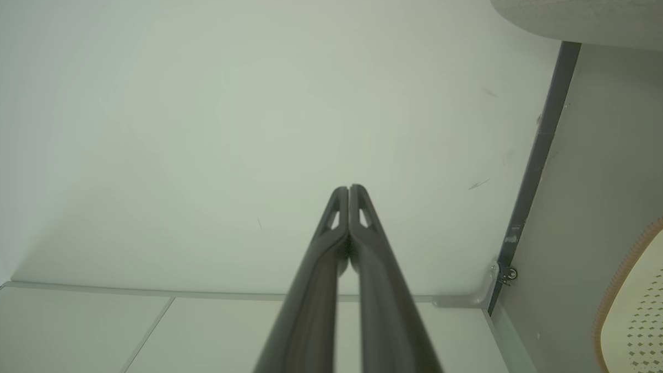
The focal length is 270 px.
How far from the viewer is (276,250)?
0.878 meters

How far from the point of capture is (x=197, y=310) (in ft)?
2.775

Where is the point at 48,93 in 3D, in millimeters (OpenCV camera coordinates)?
(-704, -231, 677)

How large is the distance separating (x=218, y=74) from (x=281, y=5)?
8.33 inches

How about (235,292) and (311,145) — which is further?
(235,292)

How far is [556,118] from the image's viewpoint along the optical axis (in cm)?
66.5

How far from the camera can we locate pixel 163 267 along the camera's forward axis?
901 mm

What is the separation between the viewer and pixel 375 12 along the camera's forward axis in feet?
2.067

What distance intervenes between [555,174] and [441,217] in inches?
11.48

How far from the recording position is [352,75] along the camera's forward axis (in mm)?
679

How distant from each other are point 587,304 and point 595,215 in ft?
0.648

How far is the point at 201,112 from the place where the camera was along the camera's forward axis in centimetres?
70.7

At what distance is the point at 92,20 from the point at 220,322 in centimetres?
82.6

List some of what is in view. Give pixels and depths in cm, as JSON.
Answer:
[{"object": "caster", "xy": [511, 274], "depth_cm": 82.2}]

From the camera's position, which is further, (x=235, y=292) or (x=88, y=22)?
(x=235, y=292)

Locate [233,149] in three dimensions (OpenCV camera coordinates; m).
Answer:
(-0.263, -0.099, 0.746)

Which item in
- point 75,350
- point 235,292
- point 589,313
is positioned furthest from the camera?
point 235,292

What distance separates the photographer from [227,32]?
2.101ft
